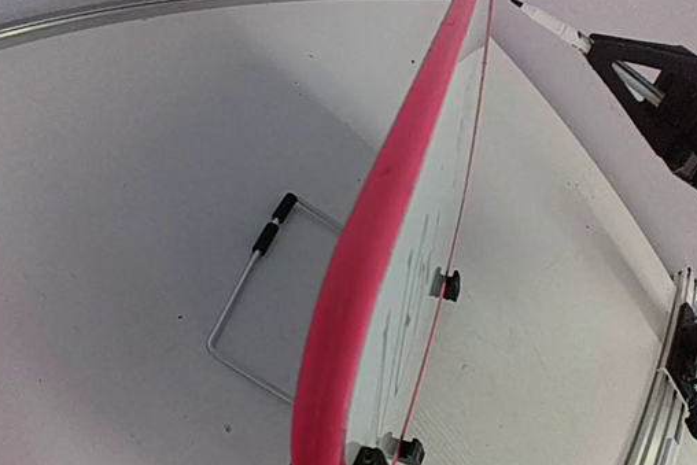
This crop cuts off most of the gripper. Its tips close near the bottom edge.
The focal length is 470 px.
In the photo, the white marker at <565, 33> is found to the right of the gripper.
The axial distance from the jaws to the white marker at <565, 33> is 19.9 cm.
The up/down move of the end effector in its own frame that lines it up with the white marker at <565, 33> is 8.8 cm up.
